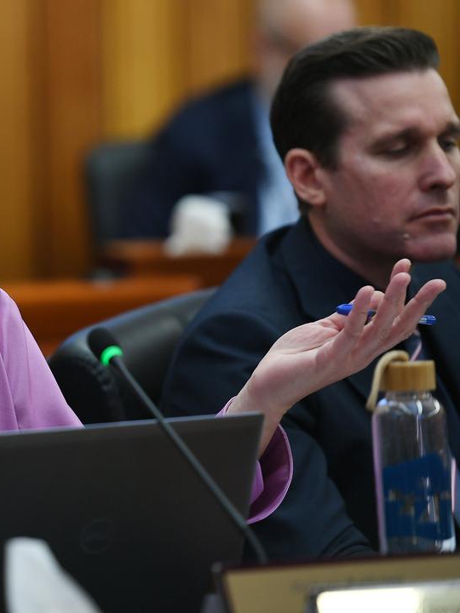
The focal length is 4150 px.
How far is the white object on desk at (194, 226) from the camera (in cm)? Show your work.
Edge pixels: (166, 237), (232, 237)
Real span across the view ≈ 10.0 cm
Span in pixels = 232 - 166 = 66 px
Distance from the camera = focal length · real span / span in pixels = 4150 · 10.0 / 66 = 628.8 cm
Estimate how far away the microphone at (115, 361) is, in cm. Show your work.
Edge pixels: (93, 331), (267, 563)
Real span across the view ≈ 23.9 cm
Span in pixels = √((267 - 93)² + (563 - 331)²) = 290 px
Distance from the camera = focal length · real span / span in pixels = 4150 · 23.9 / 290 = 342.0 cm
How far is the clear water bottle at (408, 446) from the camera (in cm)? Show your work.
Edge pixels: (409, 361), (418, 553)
Real span across the view ≈ 16.6 cm
Span in pixels = √((418 - 409)² + (553 - 361)²) = 192 px
Distance from the camera = focal length · real span / span in pixels = 4150 · 16.6 / 192 = 358.8 cm
